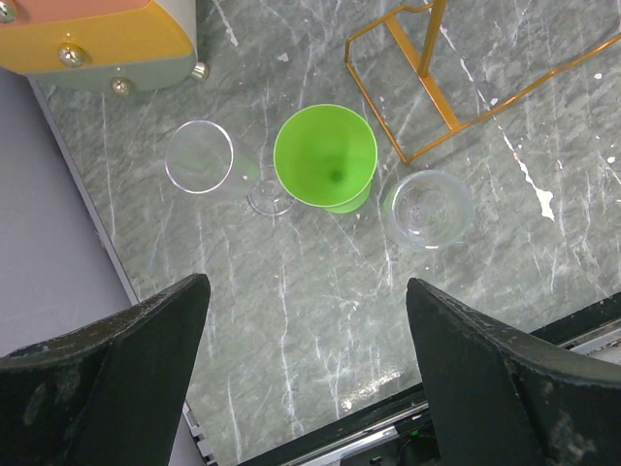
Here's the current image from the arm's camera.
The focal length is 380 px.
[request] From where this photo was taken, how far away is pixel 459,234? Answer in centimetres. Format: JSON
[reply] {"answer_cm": 28.5}
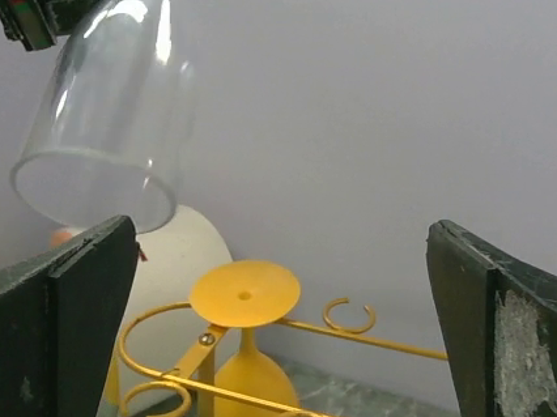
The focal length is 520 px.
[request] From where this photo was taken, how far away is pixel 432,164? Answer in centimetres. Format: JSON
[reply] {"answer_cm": 61.0}
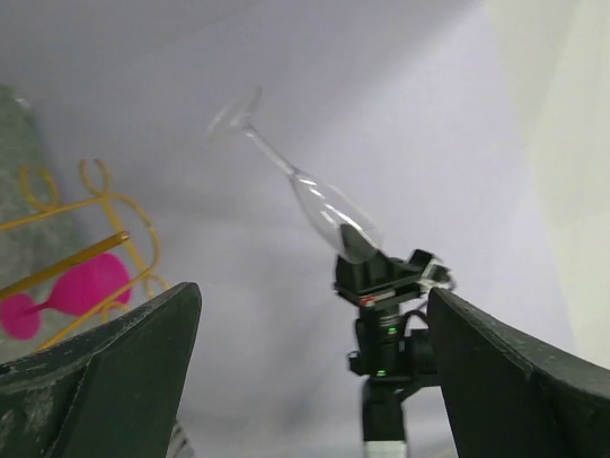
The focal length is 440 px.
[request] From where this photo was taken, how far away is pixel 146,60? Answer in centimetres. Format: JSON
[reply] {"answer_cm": 86.1}
